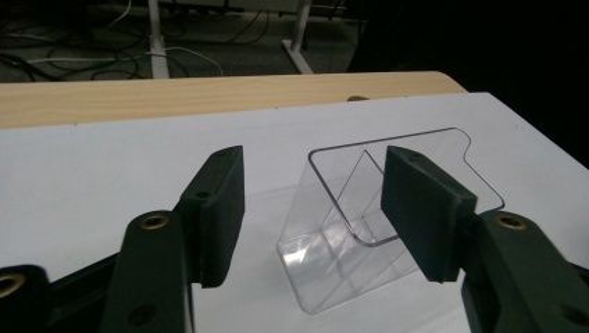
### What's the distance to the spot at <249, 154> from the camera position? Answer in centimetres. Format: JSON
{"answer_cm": 29.5}

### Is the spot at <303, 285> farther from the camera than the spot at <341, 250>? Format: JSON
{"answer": true}

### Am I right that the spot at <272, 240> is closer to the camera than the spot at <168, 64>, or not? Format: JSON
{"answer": true}

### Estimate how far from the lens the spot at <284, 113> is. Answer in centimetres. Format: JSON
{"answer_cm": 34.9}

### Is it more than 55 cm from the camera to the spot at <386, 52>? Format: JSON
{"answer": true}

